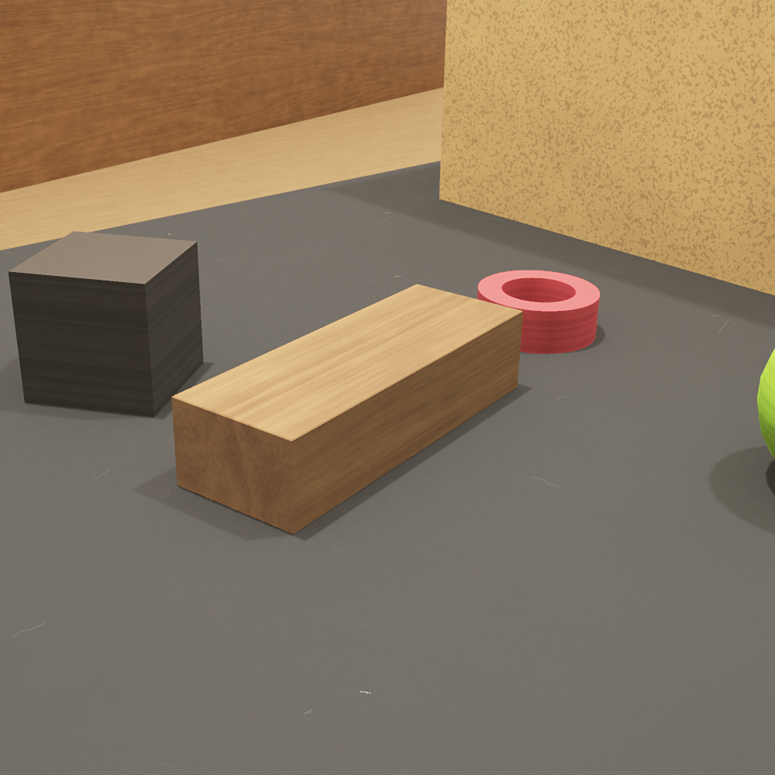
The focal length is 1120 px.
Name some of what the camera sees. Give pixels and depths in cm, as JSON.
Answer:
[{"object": "block", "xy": [108, 322], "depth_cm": 39.4}]

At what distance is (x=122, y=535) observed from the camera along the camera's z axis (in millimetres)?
334

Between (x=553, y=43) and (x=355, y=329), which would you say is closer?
(x=355, y=329)

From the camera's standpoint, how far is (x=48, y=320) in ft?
1.308

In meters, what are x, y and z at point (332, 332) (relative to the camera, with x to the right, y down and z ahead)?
(-0.020, -0.019, 0.399)

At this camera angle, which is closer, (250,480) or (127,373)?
(250,480)

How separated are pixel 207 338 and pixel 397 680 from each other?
0.234m

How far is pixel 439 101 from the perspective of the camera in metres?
5.602

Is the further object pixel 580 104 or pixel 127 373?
pixel 580 104

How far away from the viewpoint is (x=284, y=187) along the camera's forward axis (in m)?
3.994

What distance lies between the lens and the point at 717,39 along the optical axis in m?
0.527

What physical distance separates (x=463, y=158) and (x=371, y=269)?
0.138 metres

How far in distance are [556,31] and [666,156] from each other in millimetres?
93

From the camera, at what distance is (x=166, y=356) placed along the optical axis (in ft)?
1.349

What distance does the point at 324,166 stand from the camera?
4.303 meters

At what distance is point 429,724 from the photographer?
262mm

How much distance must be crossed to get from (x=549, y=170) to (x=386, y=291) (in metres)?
0.146

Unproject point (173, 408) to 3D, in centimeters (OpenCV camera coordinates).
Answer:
(-6.6, 0.7, 34.9)
